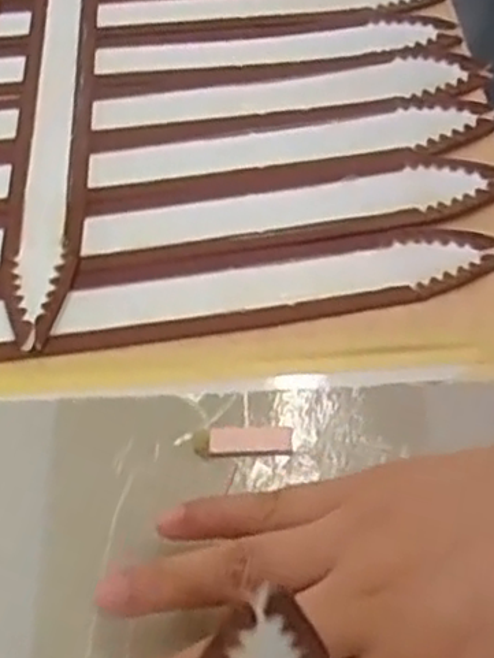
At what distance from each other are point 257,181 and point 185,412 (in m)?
0.12

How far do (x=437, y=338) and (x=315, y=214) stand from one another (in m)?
0.07

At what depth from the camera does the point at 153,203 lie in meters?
0.39

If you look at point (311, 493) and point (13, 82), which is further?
point (13, 82)

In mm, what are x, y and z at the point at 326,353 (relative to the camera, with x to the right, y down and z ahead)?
(30, 9, 353)

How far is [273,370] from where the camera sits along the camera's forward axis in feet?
1.15

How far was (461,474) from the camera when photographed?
0.918ft

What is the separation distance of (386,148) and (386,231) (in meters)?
0.05

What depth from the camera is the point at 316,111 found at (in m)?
0.42

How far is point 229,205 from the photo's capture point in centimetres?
39.0

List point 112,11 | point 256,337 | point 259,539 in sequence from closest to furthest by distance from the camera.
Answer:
point 259,539, point 256,337, point 112,11

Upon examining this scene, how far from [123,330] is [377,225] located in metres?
0.11

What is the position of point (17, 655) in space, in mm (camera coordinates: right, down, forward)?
(-73, 102, 294)

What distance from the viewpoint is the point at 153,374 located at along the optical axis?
1.146ft

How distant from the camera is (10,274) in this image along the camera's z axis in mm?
369

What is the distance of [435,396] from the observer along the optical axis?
1.135 ft

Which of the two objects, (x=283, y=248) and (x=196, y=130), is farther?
(x=196, y=130)

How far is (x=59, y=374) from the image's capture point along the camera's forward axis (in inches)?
13.77

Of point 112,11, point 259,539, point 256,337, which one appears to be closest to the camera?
point 259,539

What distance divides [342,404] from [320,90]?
0.539 ft

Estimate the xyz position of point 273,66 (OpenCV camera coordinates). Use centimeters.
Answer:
(1.3, -12.9, 43.9)

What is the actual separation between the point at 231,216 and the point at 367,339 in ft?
0.26

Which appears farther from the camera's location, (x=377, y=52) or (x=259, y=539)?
(x=377, y=52)
